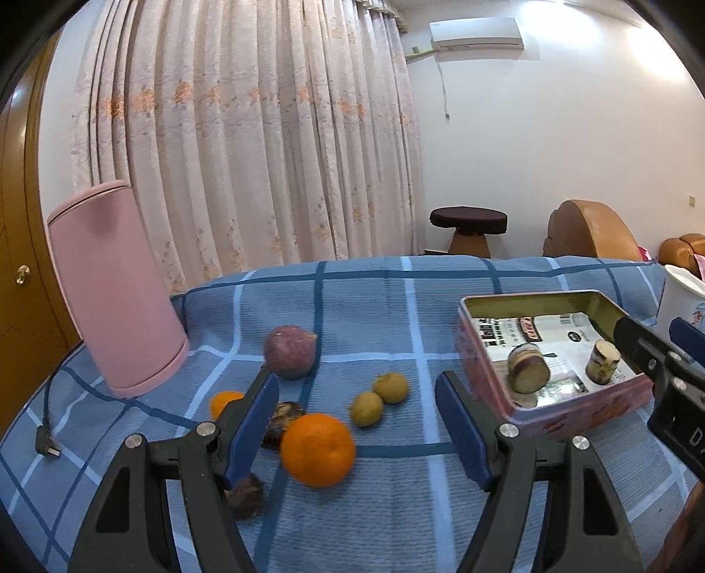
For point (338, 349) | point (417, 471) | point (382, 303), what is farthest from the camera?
point (382, 303)

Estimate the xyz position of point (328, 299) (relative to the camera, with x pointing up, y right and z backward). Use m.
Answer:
(0.004, -0.031, -0.307)

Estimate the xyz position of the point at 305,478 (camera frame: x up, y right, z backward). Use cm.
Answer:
(-10.1, -2.9, -13.1)

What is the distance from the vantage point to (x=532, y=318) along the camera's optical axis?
26.4 centimetres

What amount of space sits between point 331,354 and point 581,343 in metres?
0.283

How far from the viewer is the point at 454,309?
28.7cm

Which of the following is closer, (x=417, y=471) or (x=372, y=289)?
(x=417, y=471)

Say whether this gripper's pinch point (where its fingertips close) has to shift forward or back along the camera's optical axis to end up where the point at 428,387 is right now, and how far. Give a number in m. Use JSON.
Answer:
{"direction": "forward", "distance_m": 0.086}

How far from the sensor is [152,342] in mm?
235

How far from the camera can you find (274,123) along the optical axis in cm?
98.9

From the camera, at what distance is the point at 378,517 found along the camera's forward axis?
0.122m

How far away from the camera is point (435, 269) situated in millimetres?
306

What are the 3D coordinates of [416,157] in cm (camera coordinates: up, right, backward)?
(129.7, 54.5, -211.8)

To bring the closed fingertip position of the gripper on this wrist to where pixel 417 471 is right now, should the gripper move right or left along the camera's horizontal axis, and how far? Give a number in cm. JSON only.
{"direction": "right", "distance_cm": 4.1}

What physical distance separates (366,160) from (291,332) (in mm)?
1702

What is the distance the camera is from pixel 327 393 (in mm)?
226

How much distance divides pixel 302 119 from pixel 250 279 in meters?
1.108

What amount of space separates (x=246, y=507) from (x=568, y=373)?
0.284 metres

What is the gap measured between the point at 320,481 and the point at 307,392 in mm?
101

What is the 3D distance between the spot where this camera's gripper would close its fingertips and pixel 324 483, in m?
0.074

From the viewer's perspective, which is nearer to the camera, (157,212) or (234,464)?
(234,464)

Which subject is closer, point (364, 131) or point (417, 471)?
point (417, 471)

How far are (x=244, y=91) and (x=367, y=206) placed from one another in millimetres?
1057

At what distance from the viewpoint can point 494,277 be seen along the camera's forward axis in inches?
11.43

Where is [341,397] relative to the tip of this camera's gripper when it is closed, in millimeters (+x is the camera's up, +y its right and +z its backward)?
(-44, -11, -89)

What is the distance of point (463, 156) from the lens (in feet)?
6.695

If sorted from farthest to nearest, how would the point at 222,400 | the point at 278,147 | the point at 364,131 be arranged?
the point at 364,131
the point at 278,147
the point at 222,400
